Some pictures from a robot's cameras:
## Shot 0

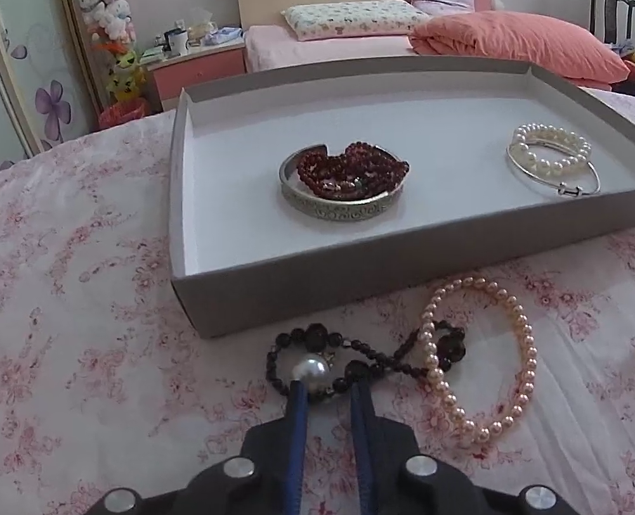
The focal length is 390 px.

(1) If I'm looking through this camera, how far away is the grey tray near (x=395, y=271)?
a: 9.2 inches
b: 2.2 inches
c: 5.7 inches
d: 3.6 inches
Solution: c
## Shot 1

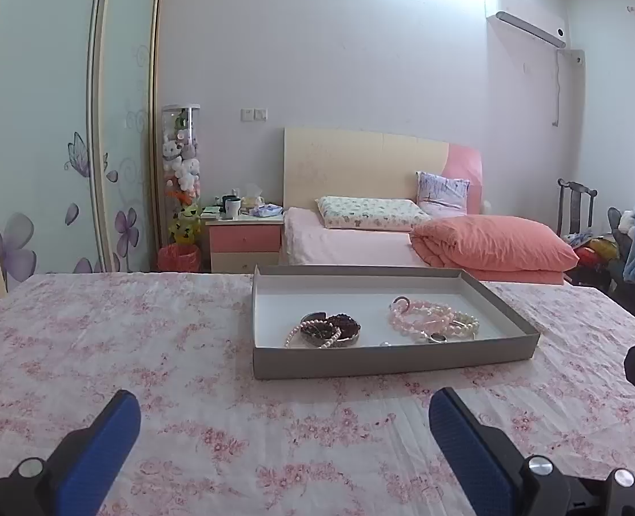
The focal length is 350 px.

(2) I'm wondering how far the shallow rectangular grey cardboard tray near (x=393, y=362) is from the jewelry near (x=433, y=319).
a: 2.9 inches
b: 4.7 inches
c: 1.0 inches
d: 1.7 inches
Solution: b
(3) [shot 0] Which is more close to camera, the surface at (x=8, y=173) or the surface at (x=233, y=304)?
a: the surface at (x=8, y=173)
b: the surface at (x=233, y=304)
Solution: b
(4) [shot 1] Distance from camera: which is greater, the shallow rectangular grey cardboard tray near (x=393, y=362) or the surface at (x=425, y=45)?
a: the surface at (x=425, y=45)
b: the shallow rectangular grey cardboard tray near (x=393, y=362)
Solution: a
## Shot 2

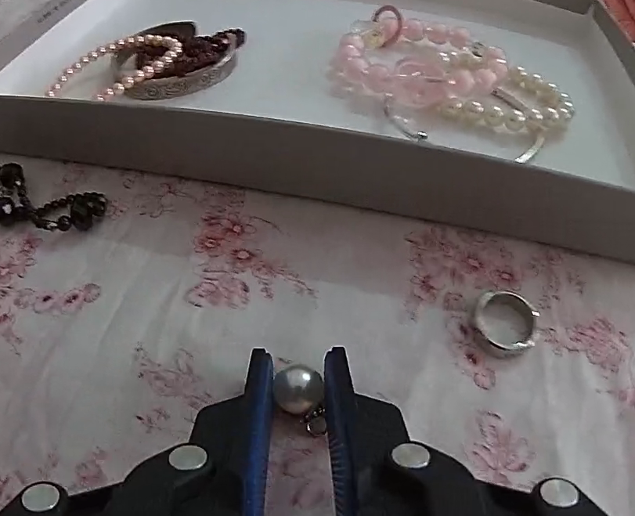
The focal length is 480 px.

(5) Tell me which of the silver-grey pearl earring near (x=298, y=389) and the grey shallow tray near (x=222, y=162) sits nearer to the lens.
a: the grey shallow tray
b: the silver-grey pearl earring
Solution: b
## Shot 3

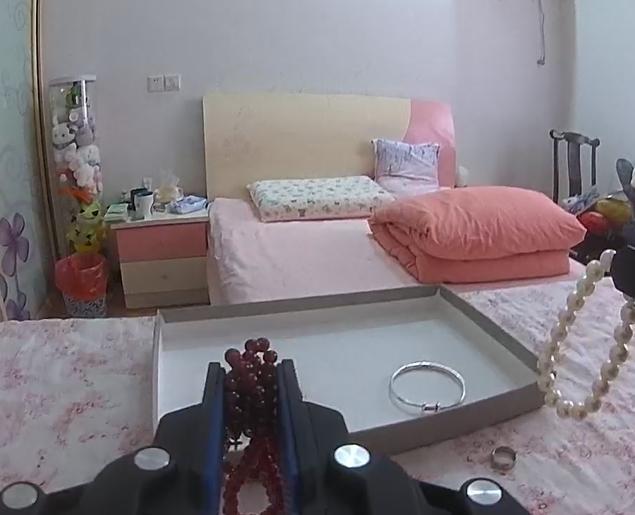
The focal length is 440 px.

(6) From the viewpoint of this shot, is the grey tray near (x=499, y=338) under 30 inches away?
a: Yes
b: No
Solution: a
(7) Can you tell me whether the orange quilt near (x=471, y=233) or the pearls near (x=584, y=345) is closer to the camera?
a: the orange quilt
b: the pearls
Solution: b
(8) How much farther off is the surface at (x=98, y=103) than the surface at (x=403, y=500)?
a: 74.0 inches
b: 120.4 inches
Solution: a
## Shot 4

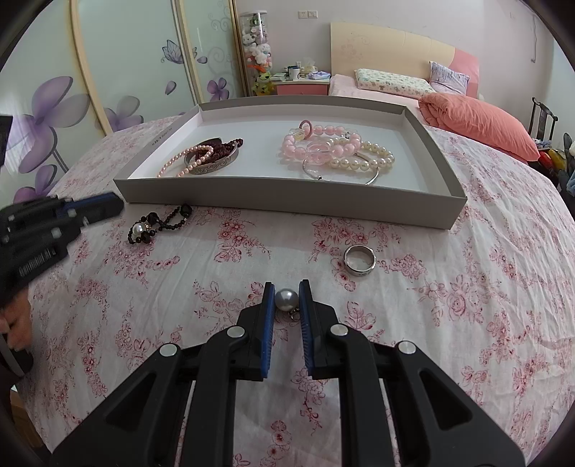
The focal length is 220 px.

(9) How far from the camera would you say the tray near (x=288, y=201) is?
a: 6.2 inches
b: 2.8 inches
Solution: a
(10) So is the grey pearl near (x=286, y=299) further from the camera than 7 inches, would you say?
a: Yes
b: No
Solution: b
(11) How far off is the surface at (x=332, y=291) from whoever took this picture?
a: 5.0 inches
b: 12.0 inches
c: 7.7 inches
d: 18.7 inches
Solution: a
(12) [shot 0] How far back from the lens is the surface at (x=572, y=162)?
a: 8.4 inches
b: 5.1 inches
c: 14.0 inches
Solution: a
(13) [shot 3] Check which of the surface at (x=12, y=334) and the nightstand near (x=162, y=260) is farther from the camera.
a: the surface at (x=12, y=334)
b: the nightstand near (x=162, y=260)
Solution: b
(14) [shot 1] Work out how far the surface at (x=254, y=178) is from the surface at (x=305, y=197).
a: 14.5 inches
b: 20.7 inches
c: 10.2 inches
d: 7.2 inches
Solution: a
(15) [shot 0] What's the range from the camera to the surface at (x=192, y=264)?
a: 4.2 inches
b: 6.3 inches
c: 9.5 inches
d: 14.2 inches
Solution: b
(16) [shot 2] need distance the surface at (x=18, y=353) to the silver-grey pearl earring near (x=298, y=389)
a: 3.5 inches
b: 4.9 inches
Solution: a
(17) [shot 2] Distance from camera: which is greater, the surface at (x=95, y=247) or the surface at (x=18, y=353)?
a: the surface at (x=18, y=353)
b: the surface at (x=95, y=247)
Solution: b
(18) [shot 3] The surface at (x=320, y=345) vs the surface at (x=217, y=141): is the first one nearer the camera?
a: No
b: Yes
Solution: b
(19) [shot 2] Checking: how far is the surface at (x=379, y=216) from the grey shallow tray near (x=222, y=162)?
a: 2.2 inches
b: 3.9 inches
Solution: a
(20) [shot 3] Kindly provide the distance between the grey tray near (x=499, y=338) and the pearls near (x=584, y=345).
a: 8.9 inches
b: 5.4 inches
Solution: b
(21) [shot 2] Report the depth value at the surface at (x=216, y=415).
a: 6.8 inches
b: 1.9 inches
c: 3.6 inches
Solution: c
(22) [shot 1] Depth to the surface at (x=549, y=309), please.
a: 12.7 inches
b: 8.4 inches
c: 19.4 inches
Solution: c
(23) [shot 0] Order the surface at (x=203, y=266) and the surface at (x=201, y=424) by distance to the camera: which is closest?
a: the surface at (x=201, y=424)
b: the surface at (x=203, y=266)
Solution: a
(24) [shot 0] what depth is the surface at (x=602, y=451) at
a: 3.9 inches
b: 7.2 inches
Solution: a
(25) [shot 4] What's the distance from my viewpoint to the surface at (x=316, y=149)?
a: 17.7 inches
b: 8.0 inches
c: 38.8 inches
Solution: b
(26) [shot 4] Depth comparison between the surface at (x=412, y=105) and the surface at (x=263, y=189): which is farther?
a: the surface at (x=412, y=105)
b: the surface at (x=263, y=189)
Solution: a
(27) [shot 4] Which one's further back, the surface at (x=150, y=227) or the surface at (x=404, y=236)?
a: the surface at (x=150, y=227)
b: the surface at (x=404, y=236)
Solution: a
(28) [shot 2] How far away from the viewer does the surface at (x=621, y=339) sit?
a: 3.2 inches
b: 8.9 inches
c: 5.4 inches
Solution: c
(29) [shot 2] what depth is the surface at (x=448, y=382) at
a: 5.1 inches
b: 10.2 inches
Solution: a
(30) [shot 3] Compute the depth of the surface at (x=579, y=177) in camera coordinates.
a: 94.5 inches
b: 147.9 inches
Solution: a
